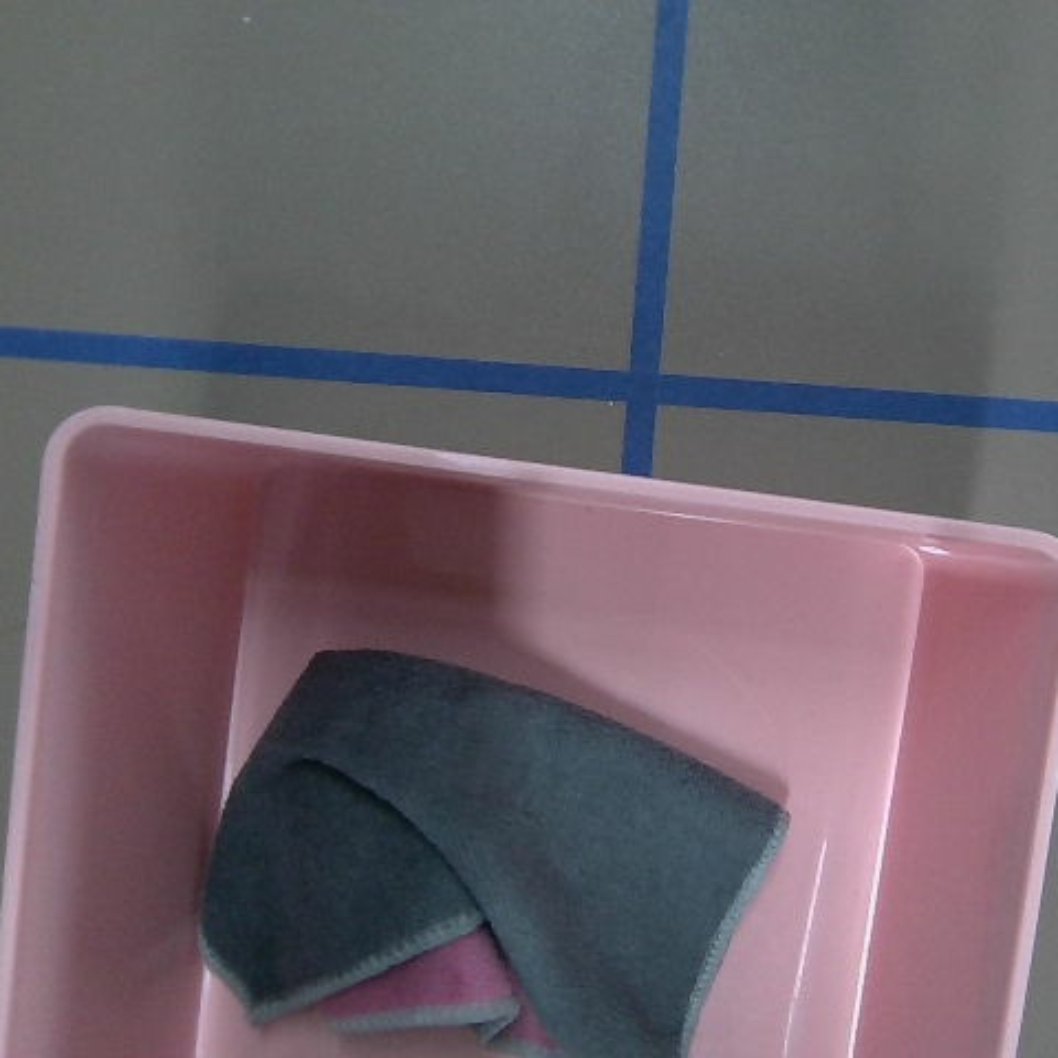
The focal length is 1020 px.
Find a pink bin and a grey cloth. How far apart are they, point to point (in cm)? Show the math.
Pink bin: at (986, 728), depth ~ 27.5 cm
Grey cloth: at (499, 849), depth ~ 31.2 cm
Gap across the image ~ 14.4 cm
Depth gap = 31.2 - 27.5 = 3.7 cm
Total distance = sqrt(gap across the image**2 + depth gap**2) = sqrt(14.4**2 + 3.7**2) = 14.9 cm
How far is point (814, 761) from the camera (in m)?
0.340
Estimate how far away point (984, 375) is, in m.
0.333
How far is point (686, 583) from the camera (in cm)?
33.6
